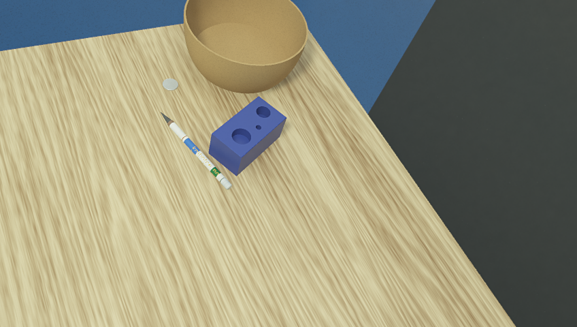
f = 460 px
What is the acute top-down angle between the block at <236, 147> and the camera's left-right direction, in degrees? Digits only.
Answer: 53
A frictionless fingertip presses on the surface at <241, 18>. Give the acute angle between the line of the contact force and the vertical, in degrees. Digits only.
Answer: 67
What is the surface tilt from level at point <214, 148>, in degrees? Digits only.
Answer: 90
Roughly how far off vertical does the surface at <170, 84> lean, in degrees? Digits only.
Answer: 90
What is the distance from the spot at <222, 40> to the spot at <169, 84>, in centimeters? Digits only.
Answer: 10
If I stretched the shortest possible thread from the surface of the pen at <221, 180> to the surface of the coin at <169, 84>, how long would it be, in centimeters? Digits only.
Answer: 4
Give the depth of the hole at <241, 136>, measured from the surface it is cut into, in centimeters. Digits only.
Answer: 1
